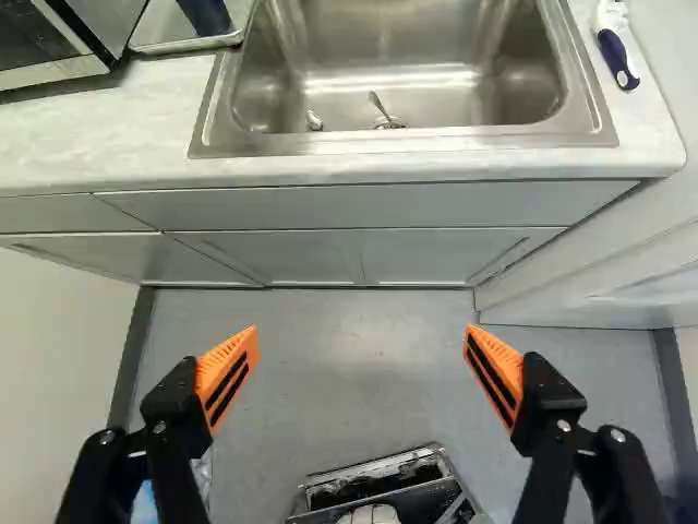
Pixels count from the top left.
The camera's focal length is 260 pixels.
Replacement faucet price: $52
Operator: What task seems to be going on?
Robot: Probably cleaning up at the sink
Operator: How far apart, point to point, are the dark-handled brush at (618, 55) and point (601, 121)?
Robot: 11.3 cm
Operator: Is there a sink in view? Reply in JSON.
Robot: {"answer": "yes"}
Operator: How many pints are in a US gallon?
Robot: 8 pints
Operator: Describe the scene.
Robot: A metal sink is set into a pale countertop above light grey cabinets, with a couple of small metal items lying in the basin. A dark-handled tool rests on the counter to the right. Two black gripper arms with orange fingertips reach in from below, over a grey floor.
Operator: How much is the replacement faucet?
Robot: $52
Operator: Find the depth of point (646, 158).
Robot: 34.5 cm
